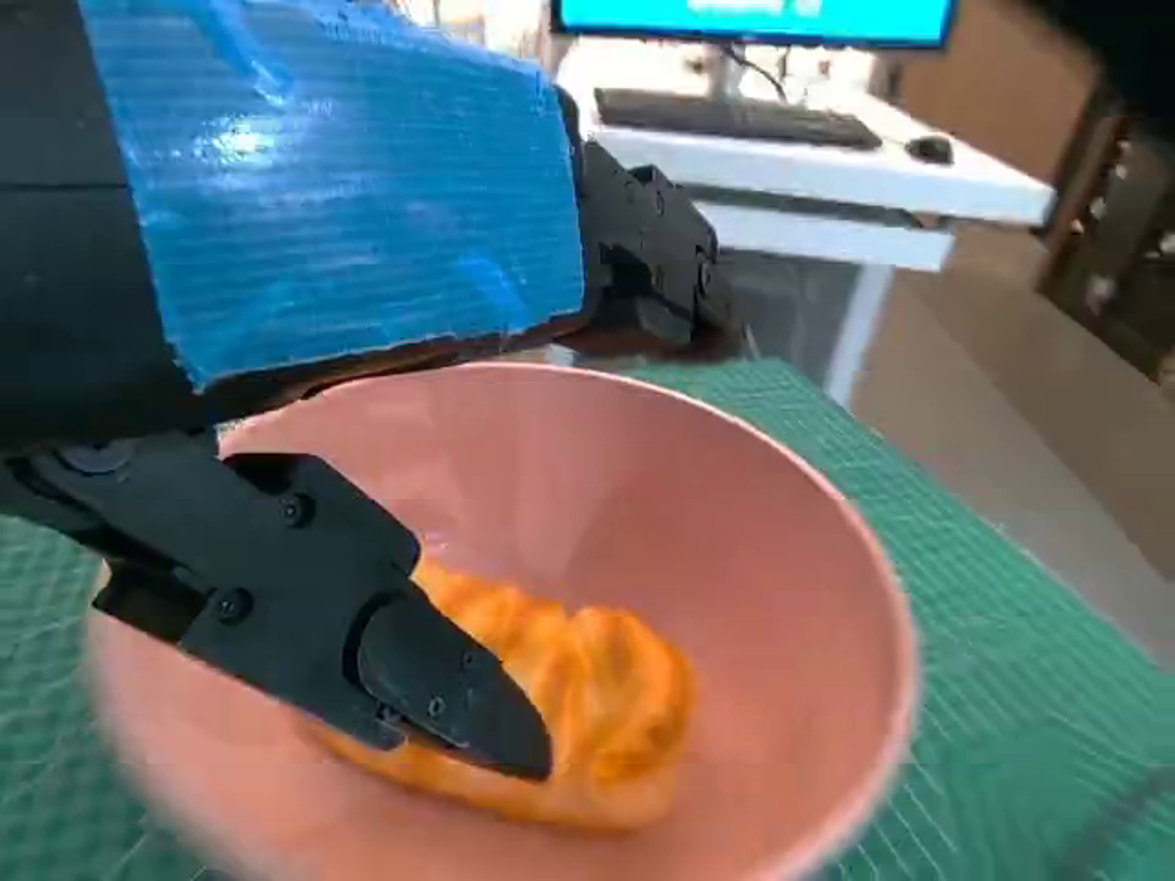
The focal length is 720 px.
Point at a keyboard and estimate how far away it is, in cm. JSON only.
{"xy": [735, 120], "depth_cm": 101.0}
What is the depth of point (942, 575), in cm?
33.3
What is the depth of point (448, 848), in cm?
16.7
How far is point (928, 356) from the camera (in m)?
2.175
